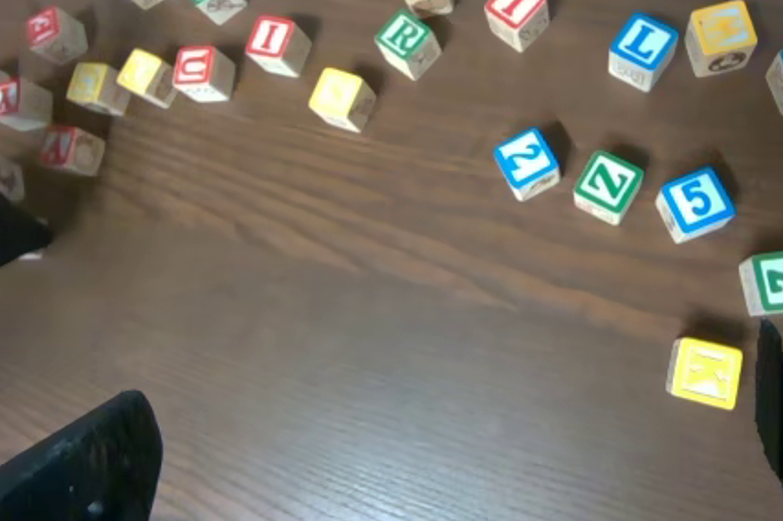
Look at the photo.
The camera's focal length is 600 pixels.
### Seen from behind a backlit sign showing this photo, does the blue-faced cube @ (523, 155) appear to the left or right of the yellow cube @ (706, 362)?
right

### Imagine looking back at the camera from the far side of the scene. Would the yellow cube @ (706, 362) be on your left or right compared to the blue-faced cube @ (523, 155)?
left

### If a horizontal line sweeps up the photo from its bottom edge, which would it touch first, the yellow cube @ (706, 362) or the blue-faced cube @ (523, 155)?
the yellow cube

